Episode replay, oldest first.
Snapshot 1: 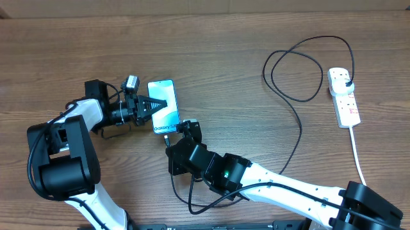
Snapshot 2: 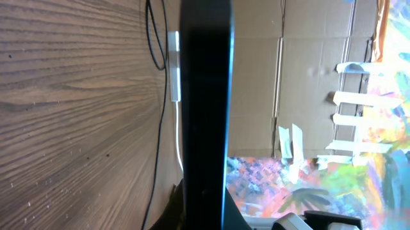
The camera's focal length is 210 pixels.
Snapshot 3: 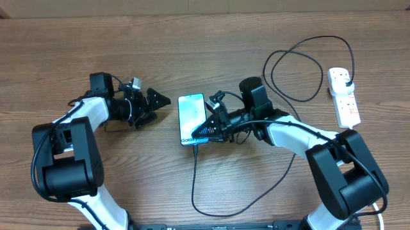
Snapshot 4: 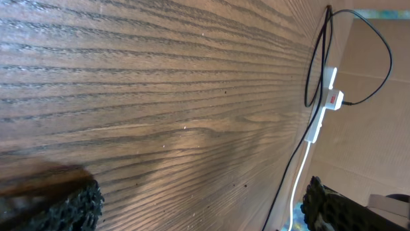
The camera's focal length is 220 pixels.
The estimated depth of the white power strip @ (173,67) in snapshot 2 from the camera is 23.8 in.
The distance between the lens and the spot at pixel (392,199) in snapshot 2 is 45.5 in.
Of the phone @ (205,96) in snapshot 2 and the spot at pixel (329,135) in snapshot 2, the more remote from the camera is the spot at pixel (329,135) in snapshot 2.
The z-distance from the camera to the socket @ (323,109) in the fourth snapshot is 22.1 in.
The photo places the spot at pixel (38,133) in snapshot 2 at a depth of 6.3 in.
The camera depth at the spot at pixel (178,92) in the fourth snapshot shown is 5.0 in.
